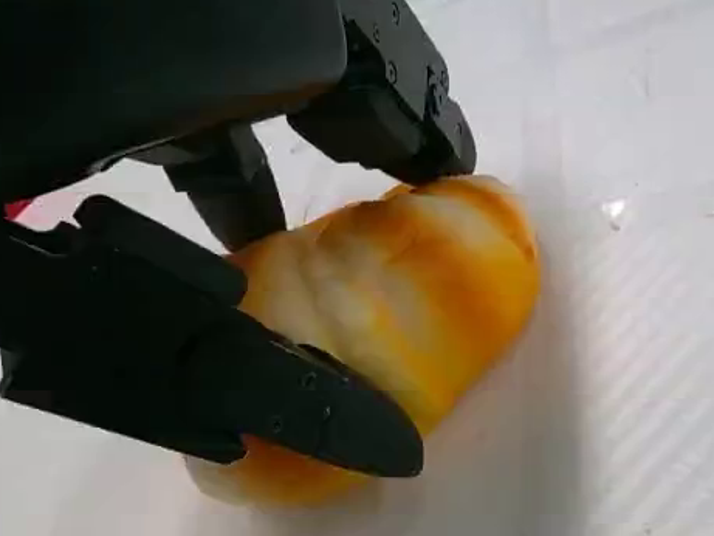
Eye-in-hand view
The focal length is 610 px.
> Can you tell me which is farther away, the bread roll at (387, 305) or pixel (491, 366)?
Pixel (491, 366).
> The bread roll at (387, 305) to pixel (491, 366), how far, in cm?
Approximately 3.7 cm.
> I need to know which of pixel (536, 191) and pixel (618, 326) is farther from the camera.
Pixel (536, 191).
